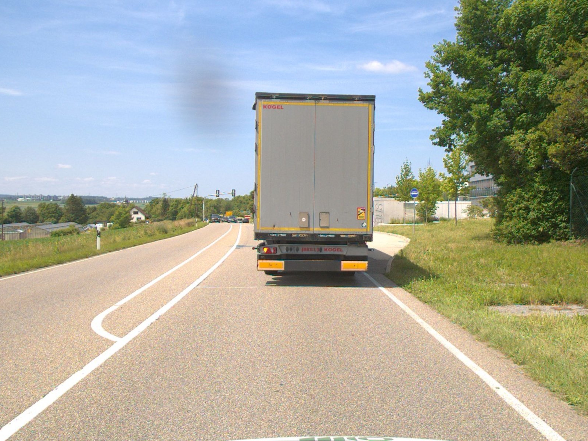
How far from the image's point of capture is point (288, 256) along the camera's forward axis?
43.9 feet

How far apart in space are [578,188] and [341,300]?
48.9 feet

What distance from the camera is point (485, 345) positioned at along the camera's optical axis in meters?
7.04

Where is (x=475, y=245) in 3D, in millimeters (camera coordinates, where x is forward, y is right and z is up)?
(22823, 7050, -917)

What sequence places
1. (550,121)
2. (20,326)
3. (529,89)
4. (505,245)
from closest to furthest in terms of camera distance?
(20,326)
(550,121)
(529,89)
(505,245)

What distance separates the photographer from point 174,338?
728 cm

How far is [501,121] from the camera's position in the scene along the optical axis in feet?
85.0

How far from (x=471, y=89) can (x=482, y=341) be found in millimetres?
17193

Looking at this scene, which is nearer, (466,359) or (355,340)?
(466,359)

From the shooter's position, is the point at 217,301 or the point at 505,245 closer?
the point at 217,301

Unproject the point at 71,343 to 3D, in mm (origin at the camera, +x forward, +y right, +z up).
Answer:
(7137, -2631, -1385)

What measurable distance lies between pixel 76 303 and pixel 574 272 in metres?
10.7

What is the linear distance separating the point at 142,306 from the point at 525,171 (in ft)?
56.3

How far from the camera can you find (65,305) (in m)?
10.3

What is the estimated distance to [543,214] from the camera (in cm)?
2157

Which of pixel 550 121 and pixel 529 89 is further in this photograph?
pixel 529 89

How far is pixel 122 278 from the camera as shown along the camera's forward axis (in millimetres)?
14341

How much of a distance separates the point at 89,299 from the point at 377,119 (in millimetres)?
6469

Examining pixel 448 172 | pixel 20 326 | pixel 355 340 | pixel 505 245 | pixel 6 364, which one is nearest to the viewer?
pixel 6 364

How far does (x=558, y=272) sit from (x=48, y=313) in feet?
37.9

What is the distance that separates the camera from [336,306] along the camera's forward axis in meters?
9.91

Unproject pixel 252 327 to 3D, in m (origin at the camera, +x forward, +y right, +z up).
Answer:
(7.99, -0.55, -1.37)

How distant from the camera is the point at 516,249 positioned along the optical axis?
1976cm
